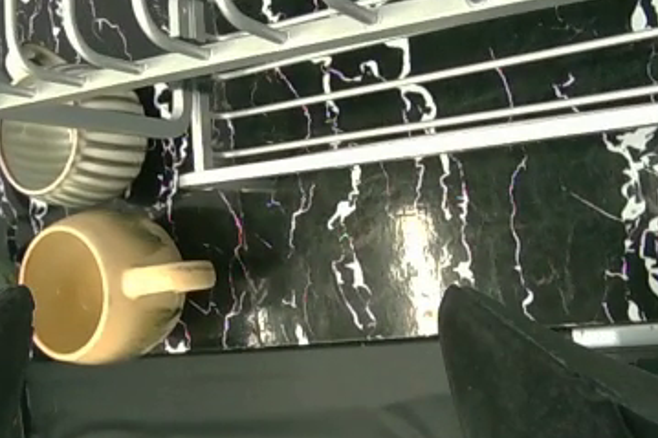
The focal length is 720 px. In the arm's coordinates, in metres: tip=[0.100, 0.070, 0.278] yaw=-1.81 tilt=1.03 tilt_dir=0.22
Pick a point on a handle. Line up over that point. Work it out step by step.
Handle: at (180, 277)
Going straight down, the gripper lands at: (553, 246)
Gap right in the picture ≈ -0.191 m
Gap up in the picture ≈ -0.019 m
Picture right, in the arm's axes = (cos(yaw), sin(yaw)) = (cos(-1.81), sin(-1.81)) = (-0.237, -0.972)
Picture up, in the arm's axes = (-sin(yaw), cos(yaw)) = (0.972, -0.237)
Move = gap right × picture right + gap up × picture up = -0.191 × (-0.237, -0.972) + (-0.019) × (0.972, -0.237) = (0.027, 0.190) m
Target = tip + move = (0.100, 0.070) + (0.027, 0.190) = (0.127, 0.260) m
Length of the move = √(0.027² + 0.190²) = 0.192 m
Already lined up (within 0.02 m)? 0.192 ≥ 0.02, so no
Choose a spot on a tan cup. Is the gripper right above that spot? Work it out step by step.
Tan cup: at (107, 273)
Going straight down, the gripper lands at: (553, 246)
Gap right in the picture ≈ -0.231 m
Gap up in the picture ≈ -0.017 m
Picture right, in the arm's axes = (cos(yaw), sin(yaw)) = (cos(-1.81), sin(-1.81)) = (-0.237, -0.972)
Picture up, in the arm's axes = (-sin(yaw), cos(yaw)) = (0.972, -0.237)
Move = gap right × picture right + gap up × picture up = -0.231 × (-0.237, -0.972) + (-0.017) × (0.972, -0.237) = (0.038, 0.229) m
Target = tip + move = (0.100, 0.070) + (0.038, 0.229) = (0.138, 0.299) m
Length of the move = √(0.038² + 0.229²) = 0.232 m
Lined up (within 0.02 m)? 0.232 ≥ 0.02, so no
